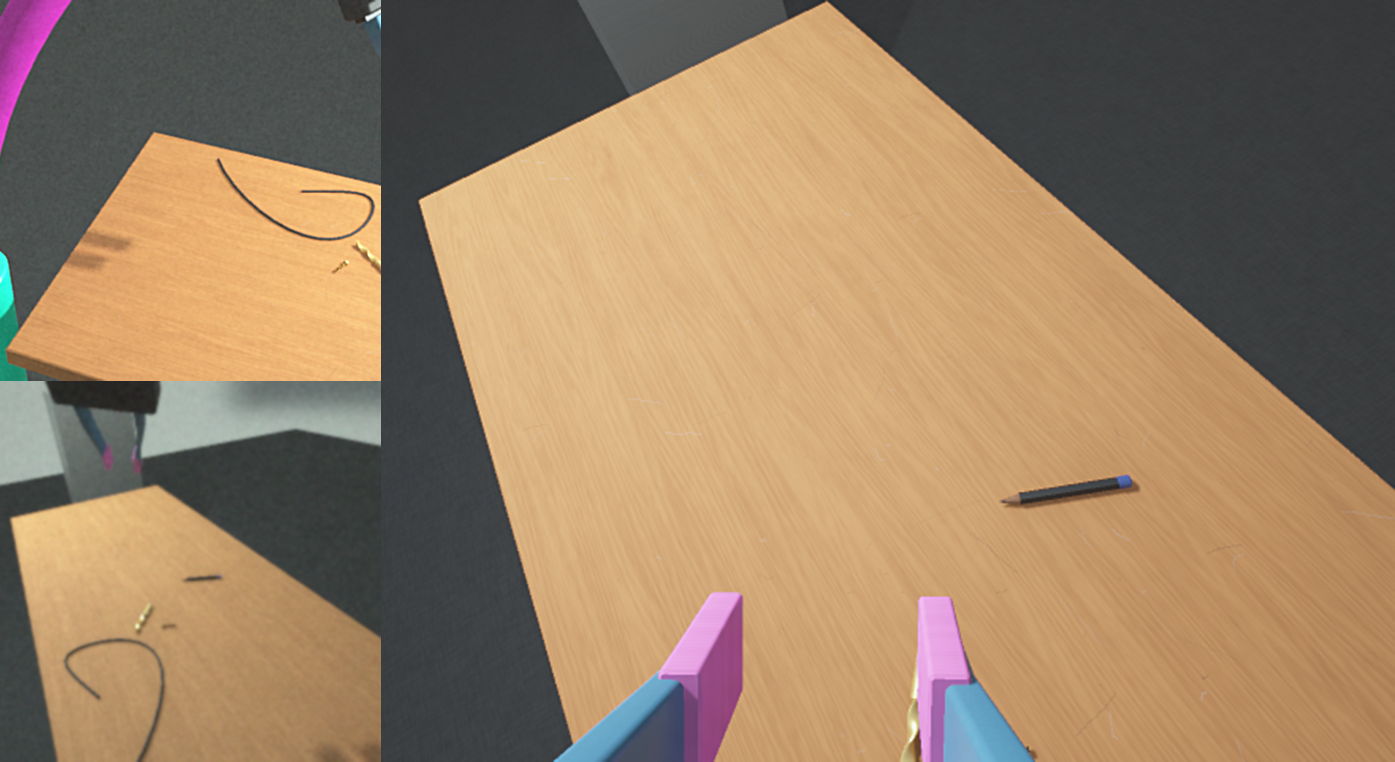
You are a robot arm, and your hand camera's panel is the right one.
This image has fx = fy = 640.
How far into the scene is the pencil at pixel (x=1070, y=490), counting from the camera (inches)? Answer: It's 17 inches away.
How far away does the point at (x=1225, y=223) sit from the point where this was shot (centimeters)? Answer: I'd estimate 160 centimeters.
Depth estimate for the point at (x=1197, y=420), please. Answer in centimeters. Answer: Depth: 44 centimeters.
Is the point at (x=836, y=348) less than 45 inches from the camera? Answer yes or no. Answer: Yes
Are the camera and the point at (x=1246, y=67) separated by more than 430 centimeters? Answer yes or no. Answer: No
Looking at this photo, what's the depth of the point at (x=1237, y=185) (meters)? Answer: The camera is 1.66 meters from the point at (x=1237, y=185).
